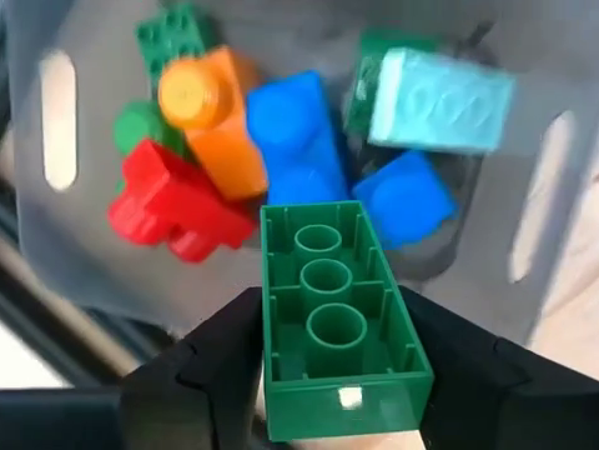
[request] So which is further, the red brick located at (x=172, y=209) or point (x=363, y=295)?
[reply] the red brick located at (x=172, y=209)
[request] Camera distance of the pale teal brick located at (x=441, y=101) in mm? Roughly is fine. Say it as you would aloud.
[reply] one hundred forty millimetres
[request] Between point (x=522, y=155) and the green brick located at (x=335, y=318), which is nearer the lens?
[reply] the green brick located at (x=335, y=318)
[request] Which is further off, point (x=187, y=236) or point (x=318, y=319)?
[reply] point (x=187, y=236)
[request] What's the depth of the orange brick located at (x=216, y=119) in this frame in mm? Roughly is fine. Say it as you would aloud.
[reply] one hundred fifty-four millimetres
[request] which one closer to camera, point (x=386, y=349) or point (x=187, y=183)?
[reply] point (x=386, y=349)
